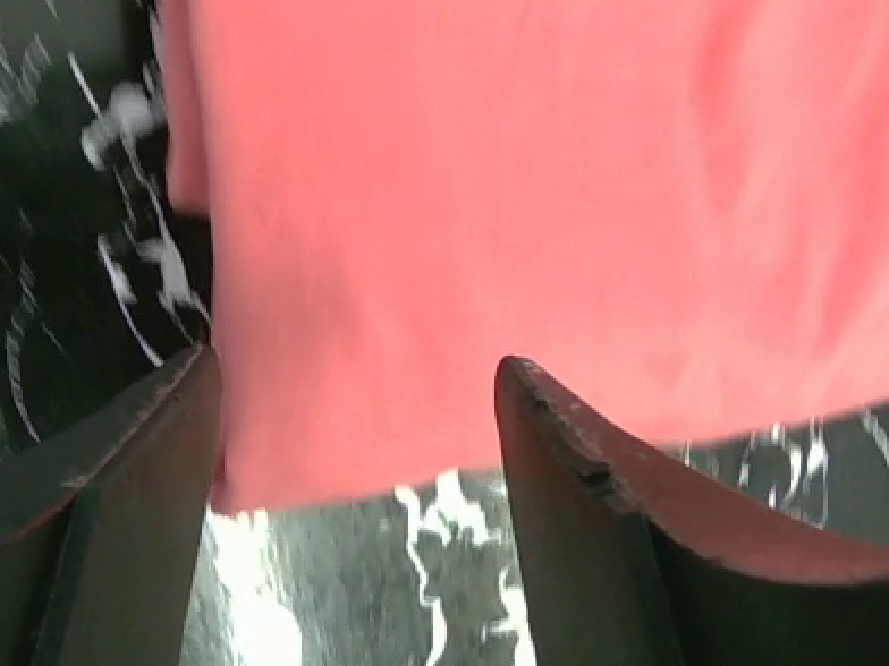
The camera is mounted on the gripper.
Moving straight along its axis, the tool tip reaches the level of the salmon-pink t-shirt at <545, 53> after 9.6 cm.
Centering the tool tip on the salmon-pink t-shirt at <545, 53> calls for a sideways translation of 4.4 cm to the right.
